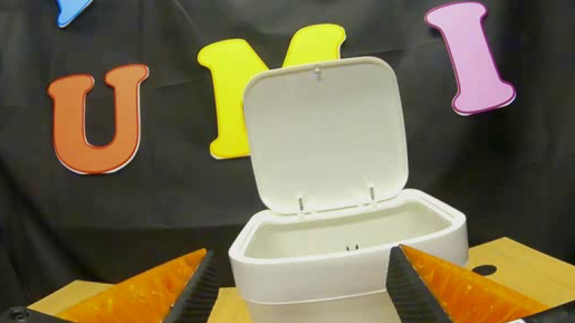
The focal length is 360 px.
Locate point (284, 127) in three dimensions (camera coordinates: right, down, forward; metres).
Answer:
(-0.004, -0.044, 0.417)

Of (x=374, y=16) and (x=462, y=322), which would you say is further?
(x=374, y=16)

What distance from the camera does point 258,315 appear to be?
27.0 centimetres

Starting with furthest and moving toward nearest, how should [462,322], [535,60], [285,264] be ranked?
1. [535,60]
2. [285,264]
3. [462,322]

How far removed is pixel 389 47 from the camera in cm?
76.8

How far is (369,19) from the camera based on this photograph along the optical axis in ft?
2.515

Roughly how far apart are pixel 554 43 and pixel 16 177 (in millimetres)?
1424

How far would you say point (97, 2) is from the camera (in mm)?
752

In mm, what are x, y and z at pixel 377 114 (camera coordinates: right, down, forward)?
(107, -61, 410)

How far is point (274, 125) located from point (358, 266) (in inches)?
9.05

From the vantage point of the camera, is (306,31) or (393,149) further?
(306,31)

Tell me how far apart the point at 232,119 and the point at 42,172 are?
514mm

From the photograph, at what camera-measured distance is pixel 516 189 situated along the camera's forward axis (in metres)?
0.727

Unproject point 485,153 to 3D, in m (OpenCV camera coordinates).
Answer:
(0.462, -0.006, 0.750)

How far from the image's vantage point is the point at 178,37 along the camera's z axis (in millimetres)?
762

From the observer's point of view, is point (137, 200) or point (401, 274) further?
point (137, 200)

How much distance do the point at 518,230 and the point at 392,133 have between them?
0.587 m

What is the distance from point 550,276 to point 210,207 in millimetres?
720

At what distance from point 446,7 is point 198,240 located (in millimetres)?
859

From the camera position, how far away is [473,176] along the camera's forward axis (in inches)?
30.01

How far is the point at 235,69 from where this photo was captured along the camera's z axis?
76.6 centimetres

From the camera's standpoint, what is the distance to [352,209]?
427 mm

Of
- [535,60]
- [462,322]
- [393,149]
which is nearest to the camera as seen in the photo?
[462,322]
